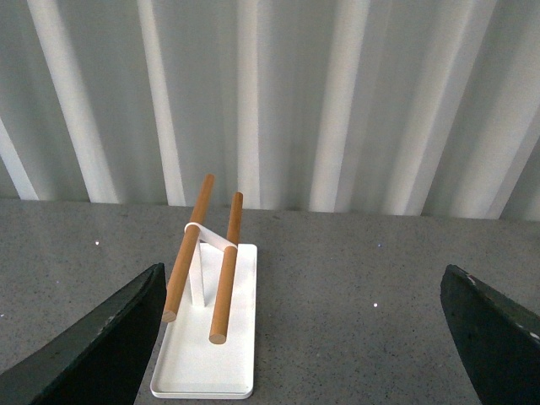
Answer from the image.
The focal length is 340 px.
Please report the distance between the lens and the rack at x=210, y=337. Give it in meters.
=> About 0.288 meters
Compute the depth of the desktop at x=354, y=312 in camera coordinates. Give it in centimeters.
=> About 46.7 centimeters
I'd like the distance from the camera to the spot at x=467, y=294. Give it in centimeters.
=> About 8.8 centimeters
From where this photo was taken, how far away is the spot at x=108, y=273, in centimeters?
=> About 51.0 centimeters
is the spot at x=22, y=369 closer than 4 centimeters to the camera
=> No
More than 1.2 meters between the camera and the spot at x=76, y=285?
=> No
